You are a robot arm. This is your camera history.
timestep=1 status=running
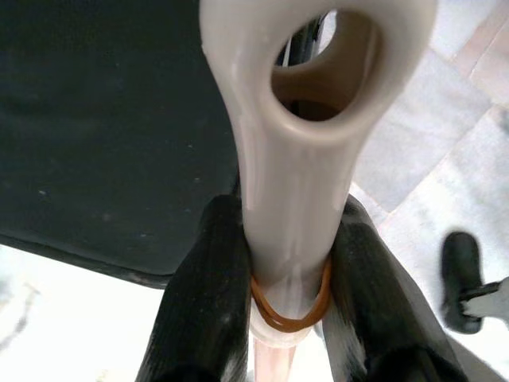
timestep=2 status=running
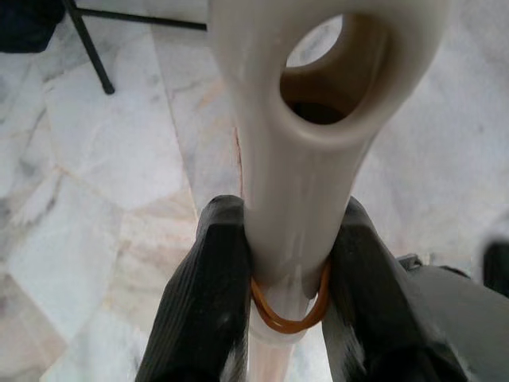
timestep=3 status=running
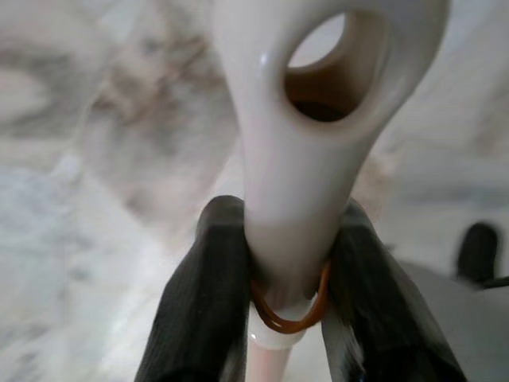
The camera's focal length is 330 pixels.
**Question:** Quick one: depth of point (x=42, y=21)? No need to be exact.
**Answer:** Around 85 cm.

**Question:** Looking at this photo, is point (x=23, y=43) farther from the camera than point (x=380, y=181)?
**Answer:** Yes

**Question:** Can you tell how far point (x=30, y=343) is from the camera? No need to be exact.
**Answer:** 88 cm or so.

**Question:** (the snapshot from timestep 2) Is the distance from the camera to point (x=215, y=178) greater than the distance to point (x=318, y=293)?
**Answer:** Yes

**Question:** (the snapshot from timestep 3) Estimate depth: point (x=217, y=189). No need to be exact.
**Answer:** 72 cm from the camera.

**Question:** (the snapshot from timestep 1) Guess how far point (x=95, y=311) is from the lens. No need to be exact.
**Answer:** I'd say 72 cm.

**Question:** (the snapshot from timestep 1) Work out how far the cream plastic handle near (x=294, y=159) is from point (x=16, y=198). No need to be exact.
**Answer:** My estimate is 33 cm.

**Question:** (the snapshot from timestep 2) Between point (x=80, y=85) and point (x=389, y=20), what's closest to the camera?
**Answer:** That's point (x=389, y=20).

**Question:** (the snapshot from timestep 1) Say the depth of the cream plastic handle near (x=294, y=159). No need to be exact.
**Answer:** That's 6 cm.

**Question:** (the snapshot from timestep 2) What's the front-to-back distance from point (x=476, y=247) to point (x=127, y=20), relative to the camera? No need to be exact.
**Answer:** 17 cm, approximately.

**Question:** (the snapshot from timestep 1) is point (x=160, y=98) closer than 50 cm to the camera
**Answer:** Yes

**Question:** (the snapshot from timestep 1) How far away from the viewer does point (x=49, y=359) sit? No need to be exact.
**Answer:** It's roughly 73 cm from the lens.

